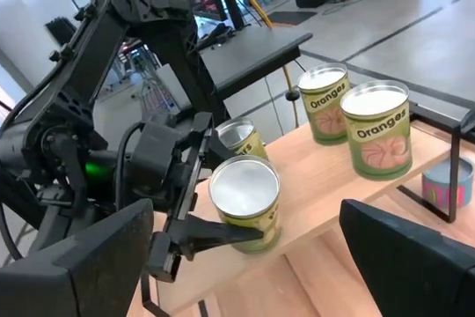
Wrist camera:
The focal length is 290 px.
Is the green-labelled can near (376,105) to the left or right of the gripper in the image?
a) left b) right
b)
hey, quick one: which side does the small blue can near (435,188) need to scoot toward to be centred horizontally in the picture?
a) right b) left
b)
To bring the green-labelled can near (376,105) over to the small blue can near (435,188), does the robot need to move it down or up in the image?
a) up b) down
b)
If you start at the green-labelled can near (376,105) and move toward the shelf board near (320,180) in the picture, do you go down or up?
a) up b) down
b)
Is your hand currently to the left of the shelf board near (320,180)?
a) Yes b) No
a)
